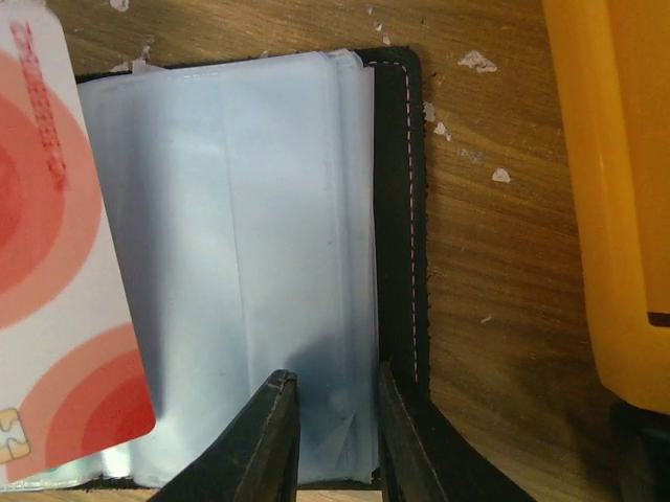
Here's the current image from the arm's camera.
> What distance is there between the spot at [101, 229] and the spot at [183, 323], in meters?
That's roughly 0.028 meters.
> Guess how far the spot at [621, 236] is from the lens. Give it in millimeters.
It's about 64 millimeters away.
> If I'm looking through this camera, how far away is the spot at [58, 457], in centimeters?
7.8 centimeters.
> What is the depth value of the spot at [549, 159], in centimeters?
The camera is 9.5 centimeters from the spot at [549, 159].
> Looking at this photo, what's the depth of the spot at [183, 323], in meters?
Depth: 0.092 meters.
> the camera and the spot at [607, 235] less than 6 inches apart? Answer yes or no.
yes
